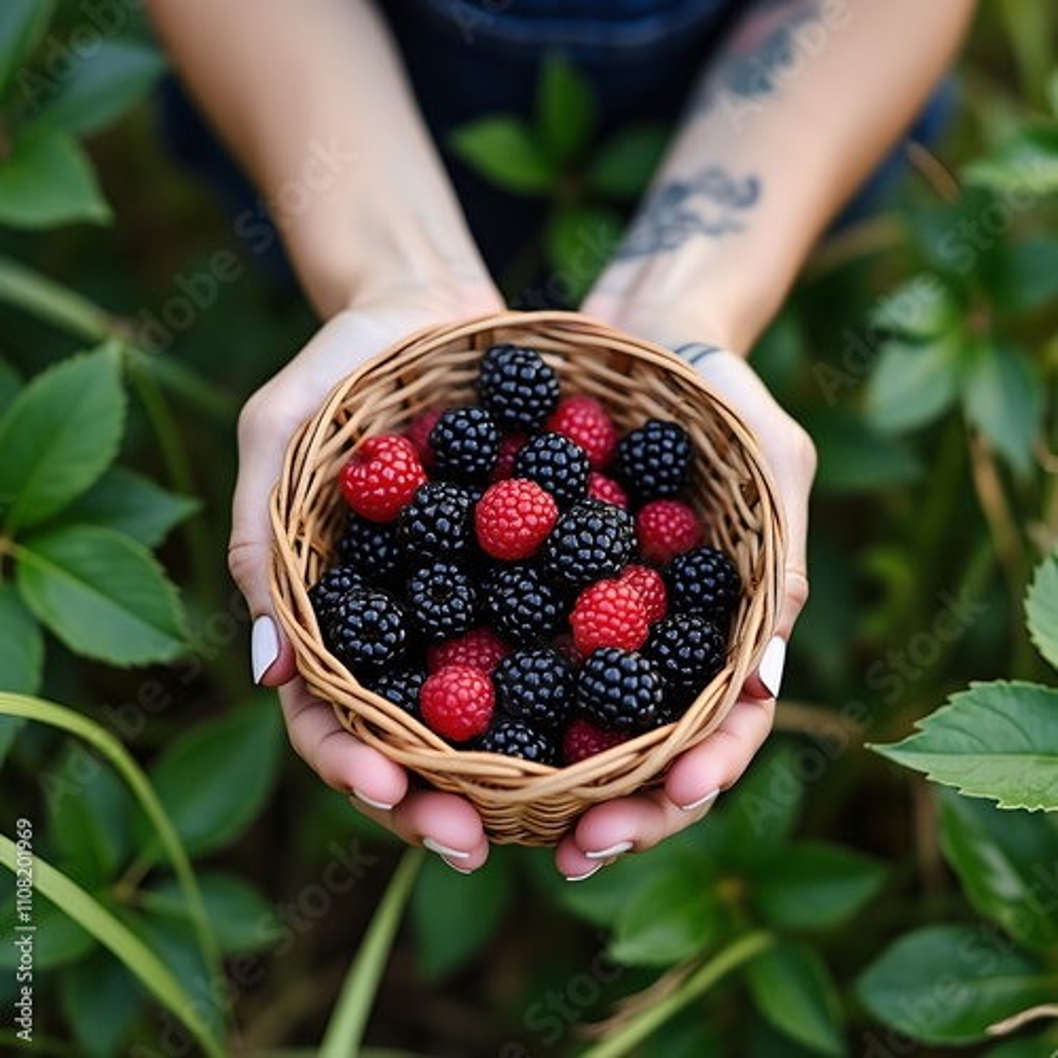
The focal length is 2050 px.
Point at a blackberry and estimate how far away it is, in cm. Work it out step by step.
Location: (589, 544)
Opposite edges: (549, 574), (629, 515)
Size in the image = √((629 − 549)² + (574 − 515)²) = 99 px
True size ≈ 3.0 cm
Distance from the camera = focal length × true size / size in the image = 2050 × 3.0 / 99 = 62.1 cm
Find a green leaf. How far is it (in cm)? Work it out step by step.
Location: (100, 595)
Opposite edges: (22, 544), (183, 648)
Size in the image = √((183 − 22)² + (648 − 544)²) = 192 px
True size ≈ 5.8 cm
Distance from the camera = focal length × true size / size in the image = 2050 × 5.8 / 192 = 61.9 cm
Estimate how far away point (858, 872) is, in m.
0.65
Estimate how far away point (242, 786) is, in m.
0.67
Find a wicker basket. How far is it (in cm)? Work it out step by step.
Location: (627, 400)
Opposite edges: (517, 841), (534, 316)
Size in the image = √((534 − 517)² + (841 − 316)²) = 525 px
True size ≈ 15.5 cm
Distance from the camera = focal length × true size / size in the image = 2050 × 15.5 / 525 = 60.5 cm
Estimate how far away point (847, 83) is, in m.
0.70
